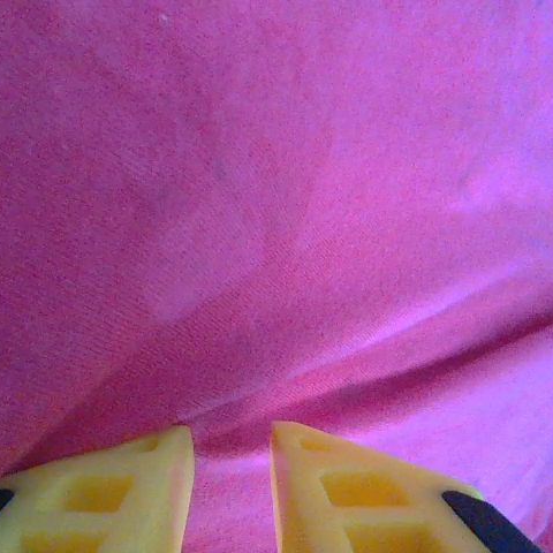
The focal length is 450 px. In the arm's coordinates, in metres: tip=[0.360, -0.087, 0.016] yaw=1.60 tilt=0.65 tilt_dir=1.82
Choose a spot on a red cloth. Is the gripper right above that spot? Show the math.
Red cloth: pixel (213, 207)
Where the gripper would land: (214, 437)
Offset right in the picture ≈ -0.002 m
Offset up in the picture ≈ 0.049 m
Picture right, in the arm's axes = (cos(yaw), sin(yaw)) = (cos(1.60), sin(1.60)) = (-0.029, 1.000)
Picture up, in the arm's axes = (-sin(yaw), cos(yaw)) = (-1.000, -0.029)
Move = offset right × picture right + offset up × picture up = -0.002 × (-0.029, 1.000) + 0.049 × (-1.000, -0.029) = (-0.049, -0.003) m
New position = tip + move = (0.360, -0.087) + (-0.049, -0.003) = (0.311, -0.090) m
Length of the move = √((-0.049)² + (-0.003)²) = 0.049 m
Lined up (within 0.02 m)? 0.049 ≥ 0.02, so no
